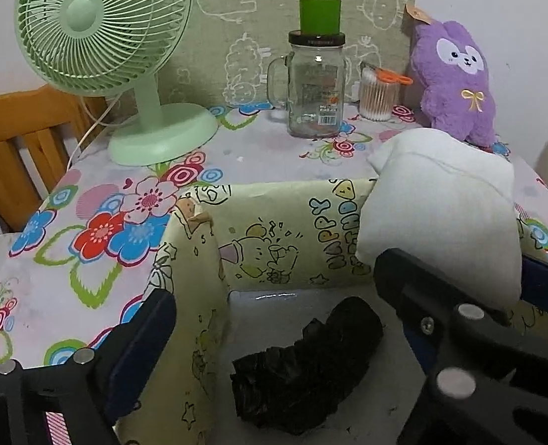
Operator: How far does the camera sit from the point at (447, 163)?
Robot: About 123 millimetres.
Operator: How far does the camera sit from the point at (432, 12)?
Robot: About 374 millimetres.
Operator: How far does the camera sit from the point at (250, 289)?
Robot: About 207 millimetres.
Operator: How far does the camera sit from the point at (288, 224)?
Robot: About 169 millimetres.
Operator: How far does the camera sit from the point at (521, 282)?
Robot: About 94 millimetres.
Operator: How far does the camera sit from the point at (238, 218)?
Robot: About 167 millimetres.
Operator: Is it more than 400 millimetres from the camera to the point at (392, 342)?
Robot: No.
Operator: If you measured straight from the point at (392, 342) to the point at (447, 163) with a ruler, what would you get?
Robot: About 120 millimetres.
